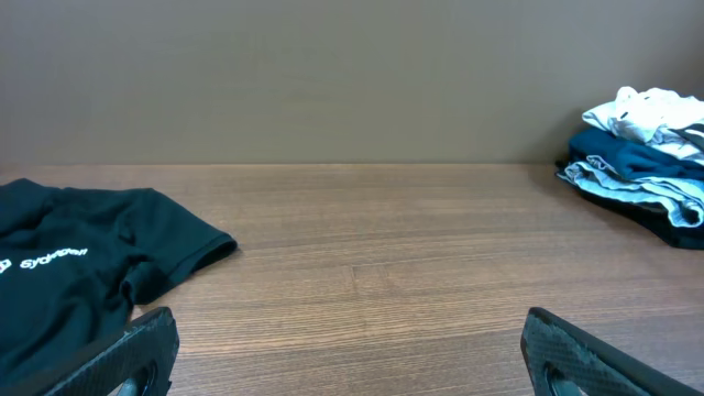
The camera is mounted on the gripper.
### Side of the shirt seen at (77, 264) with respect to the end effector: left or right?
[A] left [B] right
A

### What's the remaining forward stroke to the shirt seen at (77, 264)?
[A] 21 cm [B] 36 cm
A

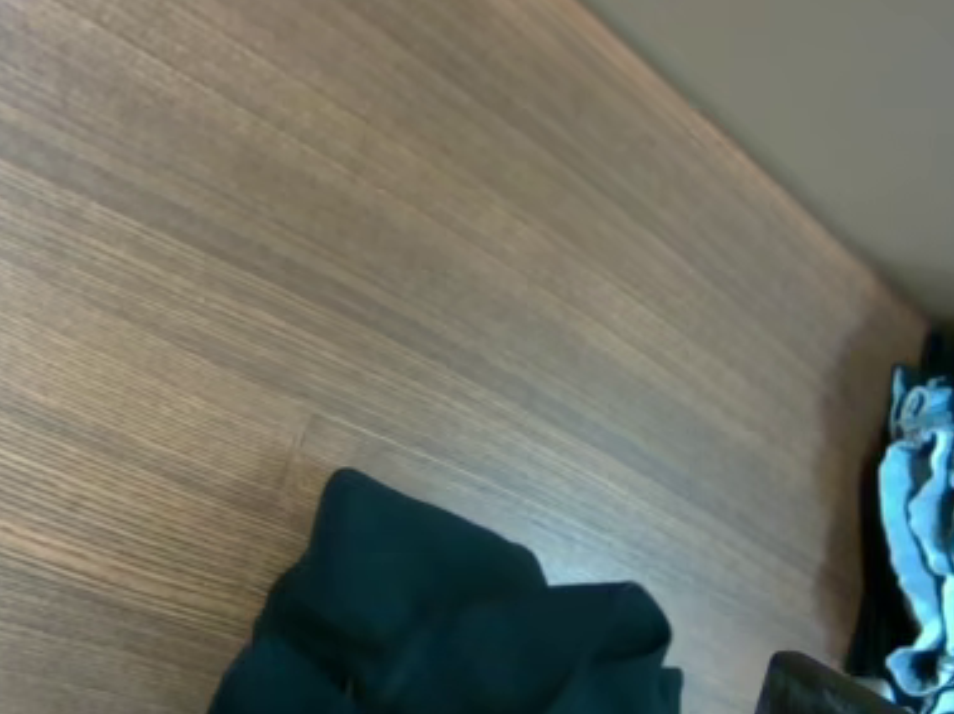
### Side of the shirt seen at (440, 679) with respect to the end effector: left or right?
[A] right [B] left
A

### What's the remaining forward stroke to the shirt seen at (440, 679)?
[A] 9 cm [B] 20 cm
B

